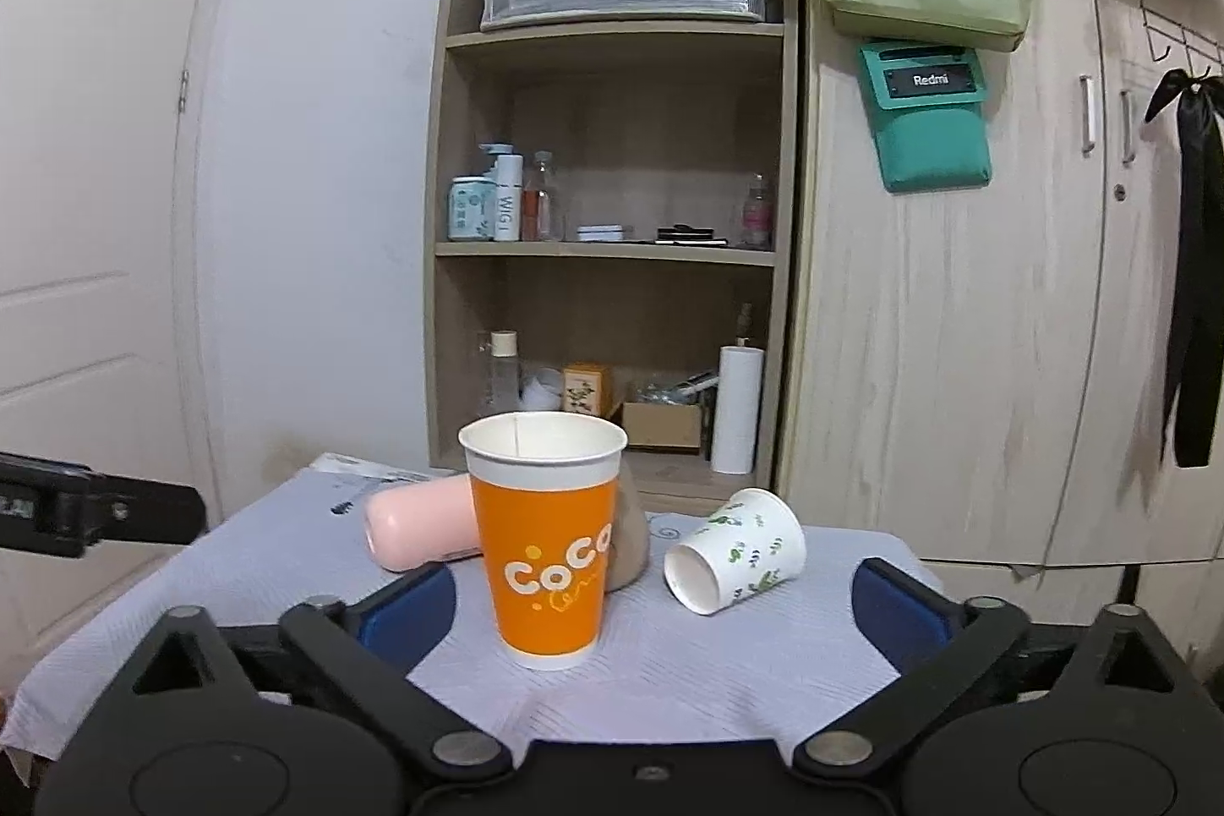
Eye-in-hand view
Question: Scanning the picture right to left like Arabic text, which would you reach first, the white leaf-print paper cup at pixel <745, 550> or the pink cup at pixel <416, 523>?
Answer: the white leaf-print paper cup

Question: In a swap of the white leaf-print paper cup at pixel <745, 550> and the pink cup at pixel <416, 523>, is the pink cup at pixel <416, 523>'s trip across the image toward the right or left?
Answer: right

